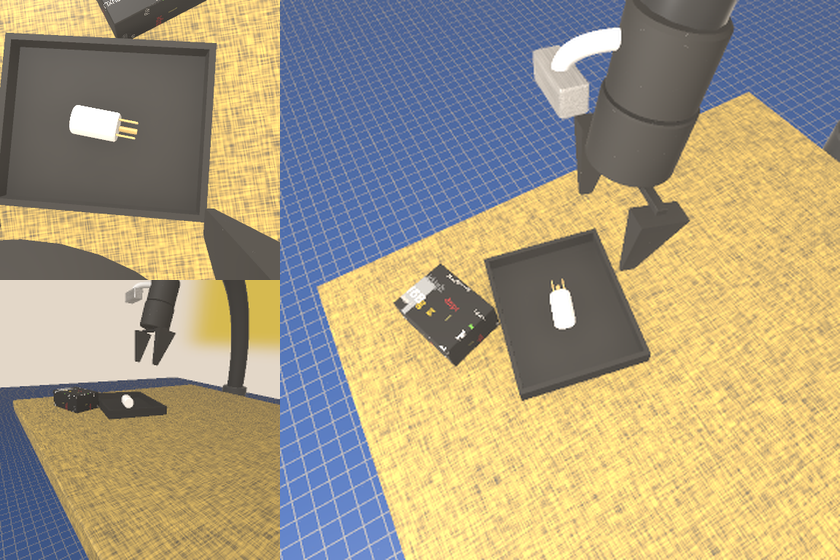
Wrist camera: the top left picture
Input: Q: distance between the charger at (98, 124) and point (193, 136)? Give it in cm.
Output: ~8.4 cm
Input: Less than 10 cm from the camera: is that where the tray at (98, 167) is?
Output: No
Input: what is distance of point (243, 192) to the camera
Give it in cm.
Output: ~25.6 cm
